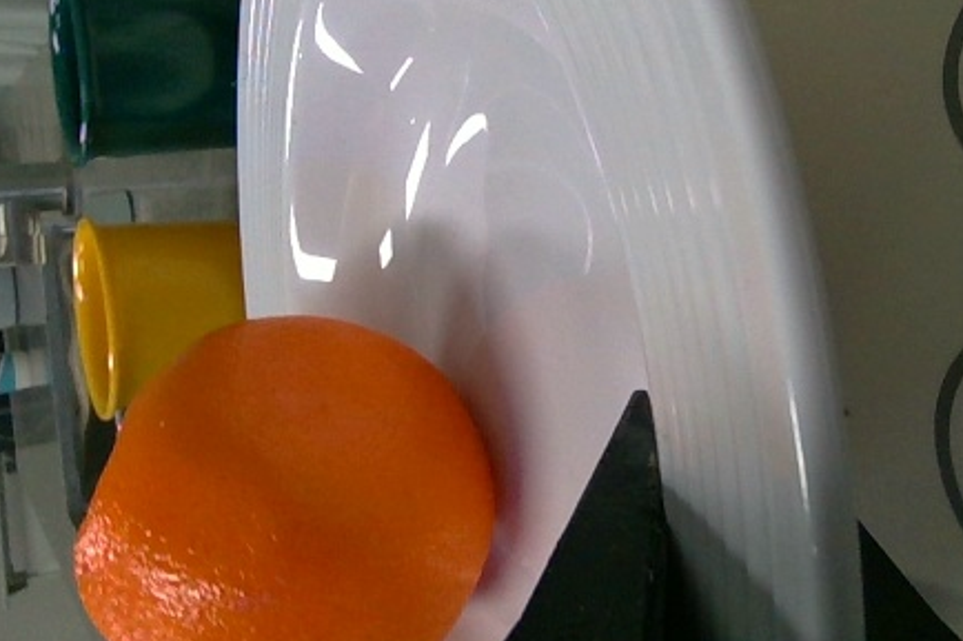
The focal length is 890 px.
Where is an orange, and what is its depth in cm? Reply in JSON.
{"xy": [287, 546], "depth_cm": 14.2}
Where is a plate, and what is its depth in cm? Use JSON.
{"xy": [507, 72], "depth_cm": 15.4}
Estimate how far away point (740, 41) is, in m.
0.063
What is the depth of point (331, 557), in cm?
14.4
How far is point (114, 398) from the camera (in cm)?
31.6
